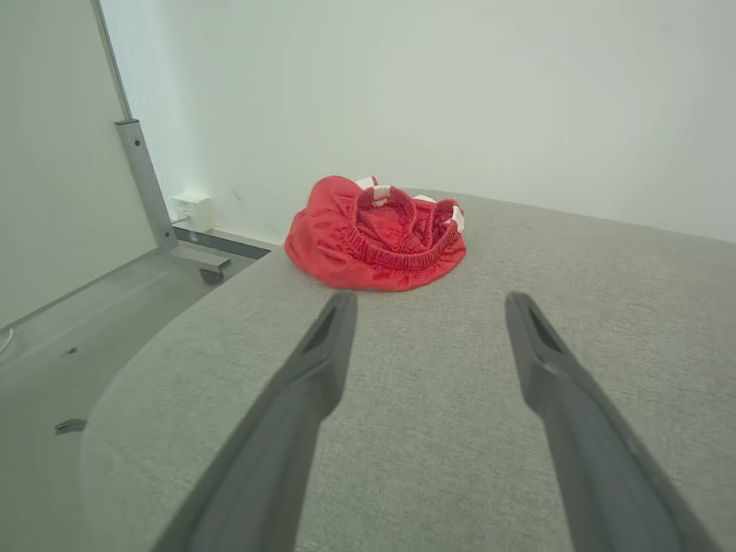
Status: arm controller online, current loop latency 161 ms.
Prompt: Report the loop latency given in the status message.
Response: 161 ms

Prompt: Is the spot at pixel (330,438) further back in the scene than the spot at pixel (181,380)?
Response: No.

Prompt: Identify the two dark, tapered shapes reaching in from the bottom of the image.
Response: Gripper fingers

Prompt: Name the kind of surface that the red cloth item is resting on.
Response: A grey tabletop

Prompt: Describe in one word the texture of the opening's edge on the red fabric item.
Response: Gathered

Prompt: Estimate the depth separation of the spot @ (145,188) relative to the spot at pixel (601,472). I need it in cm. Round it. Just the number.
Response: 89

